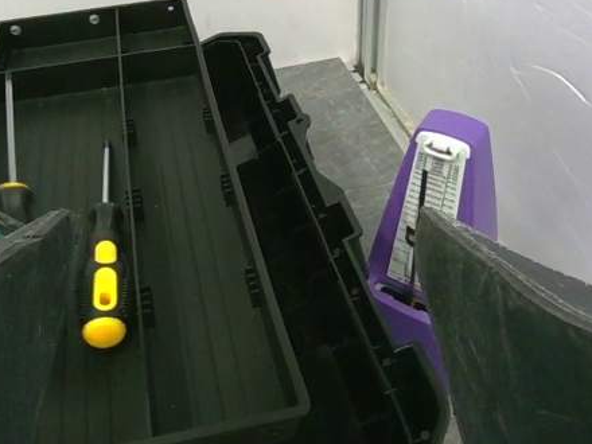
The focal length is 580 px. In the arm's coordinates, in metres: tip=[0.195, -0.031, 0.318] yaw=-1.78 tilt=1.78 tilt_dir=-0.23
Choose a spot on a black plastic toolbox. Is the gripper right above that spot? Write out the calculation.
Black plastic toolbox: at (150, 408)
Going straight down, the gripper lands at: (273, 408)
Gap right in the picture ≈ -0.048 m
Gap up in the picture ≈ 0.008 m
Picture right, in the arm's axes = (cos(yaw), sin(yaw)) = (cos(-1.78), sin(-1.78)) = (-0.208, -0.978)
Picture up, in the arm's axes = (-sin(yaw), cos(yaw)) = (0.978, -0.208)
Move = gap right × picture right + gap up × picture up = -0.048 × (-0.208, -0.978) + 0.008 × (0.978, -0.208) = (0.018, 0.045) m
New position = tip + move = (0.195, -0.031) + (0.018, 0.045) = (0.213, 0.014) m
Distance to move = √(0.018² + 0.045²) = 0.048 m
Lined up (within 0.02 m)? 0.048 ≥ 0.02, so no
